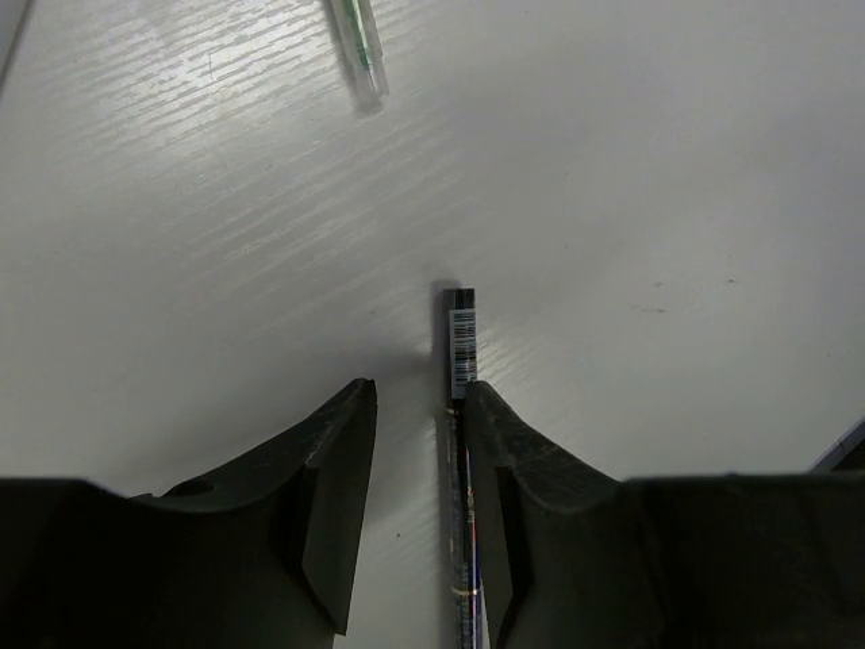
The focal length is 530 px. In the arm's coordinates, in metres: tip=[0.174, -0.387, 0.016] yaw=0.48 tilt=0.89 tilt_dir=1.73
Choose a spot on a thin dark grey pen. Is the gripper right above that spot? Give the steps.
Thin dark grey pen: at (461, 298)
Spot straight below the gripper: (409, 386)
Gap right in the image ~ 0.014 m
Gap up in the image ~ 0.025 m
Image right, in the arm's axes = (cos(yaw), sin(yaw)) = (cos(0.48), sin(0.48)) = (0.887, 0.462)
Image up, in the arm's axes = (-sin(yaw), cos(yaw)) = (-0.462, 0.887)
Move = gap right * image right + gap up * image up = 0.014 * (0.887, 0.462) + 0.025 * (-0.462, 0.887) = (0.001, 0.029) m
Target = tip + move = (0.174, -0.387) + (0.001, 0.029) = (0.175, -0.358) m
Distance to move = sqrt(0.001**2 + 0.029**2) = 0.029 m
Lined up (within 0.02 m)? 0.029 >= 0.02, so no
